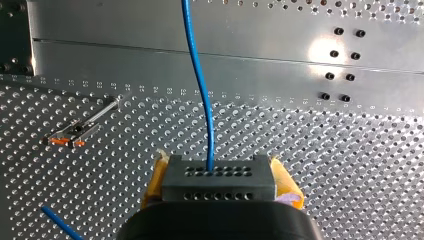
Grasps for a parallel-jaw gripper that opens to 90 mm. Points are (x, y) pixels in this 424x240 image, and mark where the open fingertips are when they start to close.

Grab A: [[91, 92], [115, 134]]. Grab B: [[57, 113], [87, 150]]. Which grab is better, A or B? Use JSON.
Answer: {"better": "B", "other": "misses"}

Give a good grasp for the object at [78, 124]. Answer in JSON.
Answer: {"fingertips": [[74, 118], [74, 149]]}

